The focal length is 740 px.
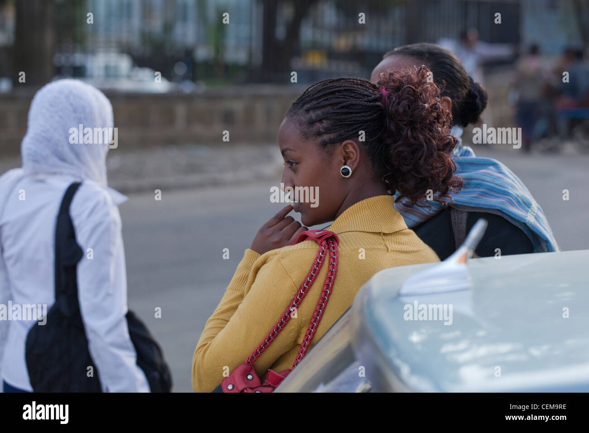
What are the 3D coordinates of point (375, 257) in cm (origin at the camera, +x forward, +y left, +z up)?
(170, -18, -9)

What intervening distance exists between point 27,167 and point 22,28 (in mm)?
11158

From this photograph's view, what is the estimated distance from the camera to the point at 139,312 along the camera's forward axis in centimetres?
550

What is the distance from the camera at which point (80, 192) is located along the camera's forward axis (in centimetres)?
278

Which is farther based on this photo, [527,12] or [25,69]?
[527,12]

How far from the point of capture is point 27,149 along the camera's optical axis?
286cm

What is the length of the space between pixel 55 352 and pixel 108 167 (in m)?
9.06

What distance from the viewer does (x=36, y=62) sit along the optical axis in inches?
511

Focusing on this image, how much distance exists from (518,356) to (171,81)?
48.6 feet

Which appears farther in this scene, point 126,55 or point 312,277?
point 126,55

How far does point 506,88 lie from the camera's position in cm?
1761

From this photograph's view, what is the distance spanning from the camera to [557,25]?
2269 centimetres

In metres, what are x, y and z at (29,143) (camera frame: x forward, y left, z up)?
(2.86, 1.02, 0.28)

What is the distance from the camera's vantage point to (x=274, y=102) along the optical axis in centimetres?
1422

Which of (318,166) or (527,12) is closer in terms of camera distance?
(318,166)

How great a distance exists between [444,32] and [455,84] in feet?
50.1

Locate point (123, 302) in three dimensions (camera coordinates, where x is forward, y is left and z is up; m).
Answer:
(2.85, 0.65, -0.33)

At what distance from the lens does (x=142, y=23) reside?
1509cm

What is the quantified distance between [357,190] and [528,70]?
47.3 ft

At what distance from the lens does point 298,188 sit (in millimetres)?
1808

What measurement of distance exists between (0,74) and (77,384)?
56.7 feet
